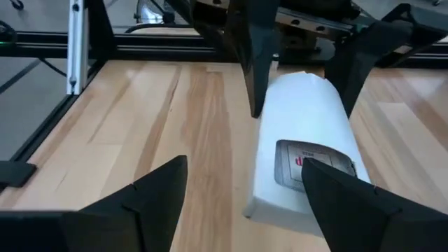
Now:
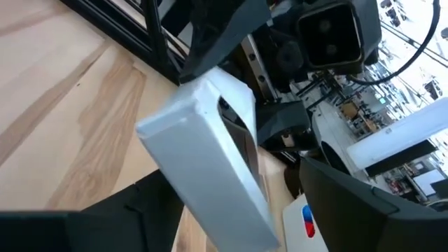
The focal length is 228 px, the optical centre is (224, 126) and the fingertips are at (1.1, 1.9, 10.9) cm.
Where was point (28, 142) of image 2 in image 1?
[154, 166]
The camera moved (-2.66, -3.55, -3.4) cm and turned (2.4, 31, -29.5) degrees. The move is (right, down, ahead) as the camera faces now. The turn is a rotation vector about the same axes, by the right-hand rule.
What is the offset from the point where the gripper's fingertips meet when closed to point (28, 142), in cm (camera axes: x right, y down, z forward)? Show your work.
Same point in image 1: (154, 166)
Lens distortion: small
With the camera's turn undone = (154, 166) rotated by (-2.4, -31, 29.5) degrees = (-46, 96)
Parallax in x = -46 - 28 = -74 px
Pixels from centre = -46 - 224 = -270 px
Depth = (focal length * move right - pixels from centre * move ahead) / parallax = (228 * (-2.66) - (-270) * (-3.4)) / (-74) = (-606.48 - 918) / (-74) = -1524.48 / (-74) = 20.6 cm
Right of the camera ~ -17.9 cm
Down from the camera ~ 1.4 cm
Offset = (right, down, depth) - fingertips = (-17.9, 1.4, 20.6) - (1.1, 1.9, 10.9) = (-19.0, -0.5, 9.7) cm
Would closing now pinch that exact spot? no
